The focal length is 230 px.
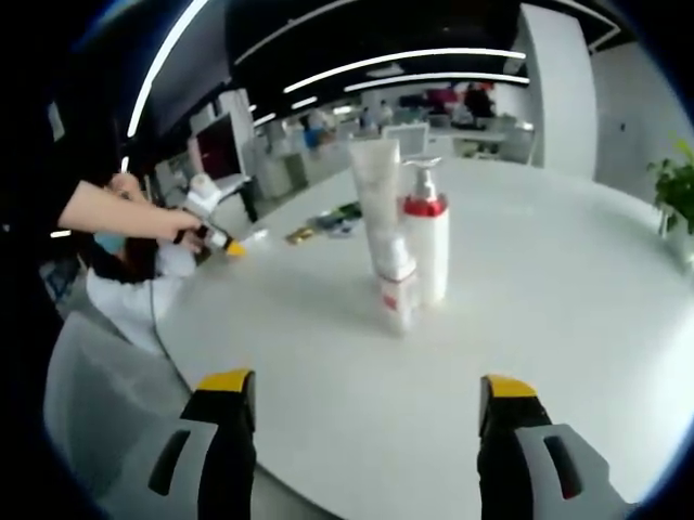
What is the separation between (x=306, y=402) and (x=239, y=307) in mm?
210

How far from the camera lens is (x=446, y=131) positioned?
2269 mm

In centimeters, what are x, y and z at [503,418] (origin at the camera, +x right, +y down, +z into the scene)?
(5.4, 5.6, 6.1)

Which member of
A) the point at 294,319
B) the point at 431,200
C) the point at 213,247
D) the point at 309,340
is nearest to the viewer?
the point at 431,200

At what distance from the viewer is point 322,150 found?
2.61m

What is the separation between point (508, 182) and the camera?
57.8 centimetres

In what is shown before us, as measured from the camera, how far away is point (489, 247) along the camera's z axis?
0.33m

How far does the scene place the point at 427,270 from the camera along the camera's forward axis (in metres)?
0.23

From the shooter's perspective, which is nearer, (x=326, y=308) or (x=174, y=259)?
(x=326, y=308)

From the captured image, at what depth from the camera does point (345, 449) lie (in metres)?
0.15

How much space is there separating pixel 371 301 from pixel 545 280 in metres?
0.26

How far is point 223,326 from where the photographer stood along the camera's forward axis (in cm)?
29.9

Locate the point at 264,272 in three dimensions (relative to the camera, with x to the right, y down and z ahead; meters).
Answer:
(-0.179, 0.002, 0.399)

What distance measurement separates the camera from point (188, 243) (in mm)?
387

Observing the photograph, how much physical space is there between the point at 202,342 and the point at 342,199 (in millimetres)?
512

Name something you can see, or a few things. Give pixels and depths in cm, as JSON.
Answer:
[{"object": "tall tube", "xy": [378, 200], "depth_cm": 22.2}, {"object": "pump bottle", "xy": [426, 233], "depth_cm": 20.2}, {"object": "small bottle", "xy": [397, 287], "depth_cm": 19.4}]

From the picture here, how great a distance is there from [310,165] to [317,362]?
3060 mm

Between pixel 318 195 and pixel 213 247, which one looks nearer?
pixel 213 247
